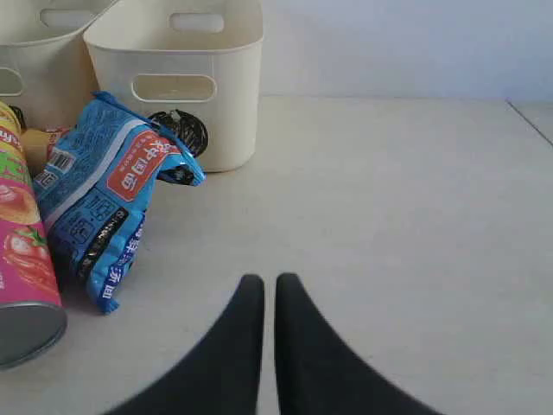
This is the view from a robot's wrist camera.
Operator: From where this photo was taken, how far away is the blue bag at (104, 199) (inches)?
Robot: approximately 13.1 in
Operator: Tell me how far it is between the spot at (123, 232) and the blue bag at (104, 199). I need it in inches.
Robot: approximately 1.2 in
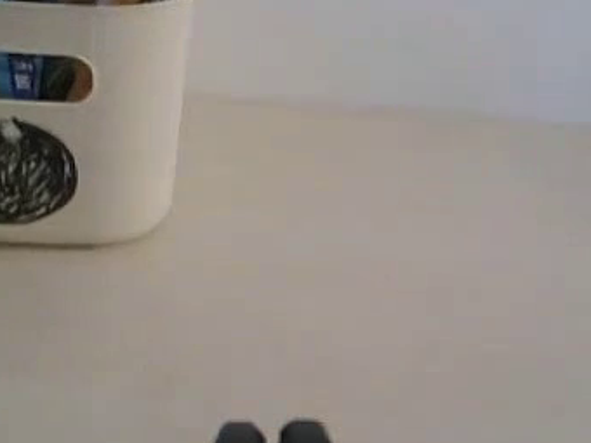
Operator: From where this photo was taken, how far away is the spot at (211, 353) (inches)?
Robot: approximately 16.4 in
Operator: Tell me how far it is between the circle bin at (18, 70) and the spot at (211, 353). I need it in inches.
Robot: approximately 7.2 in
